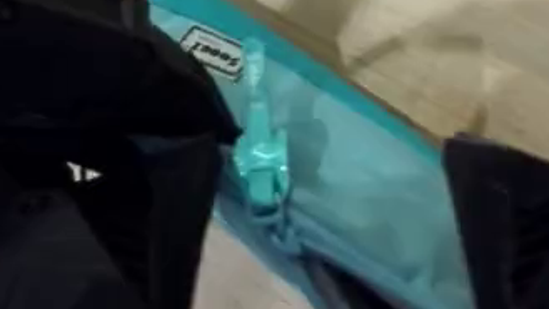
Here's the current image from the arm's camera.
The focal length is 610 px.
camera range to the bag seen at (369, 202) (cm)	22
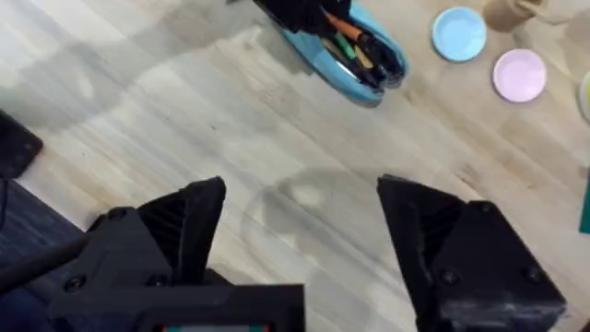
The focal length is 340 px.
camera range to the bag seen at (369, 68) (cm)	47
